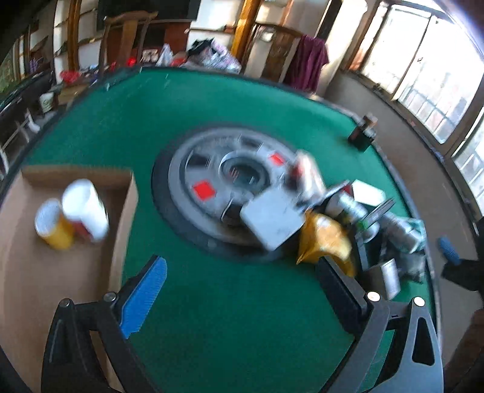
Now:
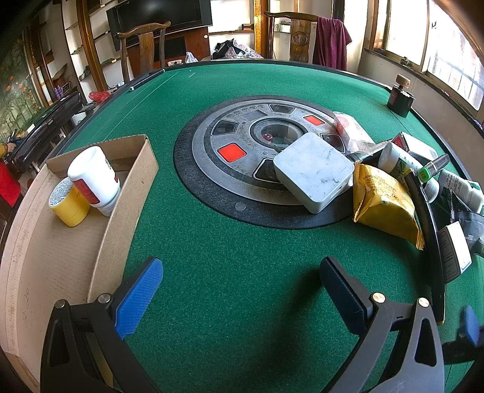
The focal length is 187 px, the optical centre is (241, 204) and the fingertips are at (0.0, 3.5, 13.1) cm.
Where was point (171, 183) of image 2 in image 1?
[151, 216]
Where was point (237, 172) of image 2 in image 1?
[208, 212]
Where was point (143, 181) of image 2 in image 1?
[129, 217]
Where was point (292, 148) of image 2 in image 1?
[255, 202]
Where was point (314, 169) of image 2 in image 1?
[272, 220]
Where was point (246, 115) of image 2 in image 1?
[217, 147]
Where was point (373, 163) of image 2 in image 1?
[321, 209]
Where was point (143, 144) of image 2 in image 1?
[129, 182]
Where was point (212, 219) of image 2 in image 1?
[189, 254]
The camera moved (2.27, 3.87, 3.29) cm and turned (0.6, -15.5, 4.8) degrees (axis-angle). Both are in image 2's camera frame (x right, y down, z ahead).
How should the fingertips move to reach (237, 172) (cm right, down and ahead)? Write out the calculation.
In image 1: (208, 212)
Lens distortion: small
With the camera's turn undone = (208, 212) rotated by (-0.6, 15.5, -4.8) degrees = (260, 214)
Disparity in y = 214 - 172 = 42 px
Pixels from centre = 214 - 204 = 10 px
Depth = (focal length * move down - pixels from centre * move ahead) / disparity = (187 * 3.87 - 10 * 3.29) / 42 = (723.69 - 32.9) / 42 = 690.79 / 42 = 16.4 cm
Right of the camera = (x - centre x) * depth / focal length = (237 - 241) * 16.4 / 187 = -0.4 cm
Down from the camera = (y - centre y) * depth / focal length = (172 - 204) * 16.4 / 187 = -2.8 cm
Offset = (right, down, depth) - fingertips = (-0.4, -2.8, 16.4) - (0.0, 3.5, 13.1) = (-0.4, -6.3, 3.3) cm
If I closed now, would that point be between the fingertips? no
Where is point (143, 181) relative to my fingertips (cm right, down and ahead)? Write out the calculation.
In image 1: (129, 217)
Lens distortion: too large to triangulate
Estimated depth ≈ 14.0 cm
Right of the camera ≈ -8.2 cm
Down from the camera ≈ -1.9 cm
Offset = (right, down, depth) - fingertips = (-8.2, -1.9, 14.0) - (0.0, 3.5, 13.1) = (-8.2, -5.4, 0.9) cm
If I closed now, would that point be between the fingertips? no
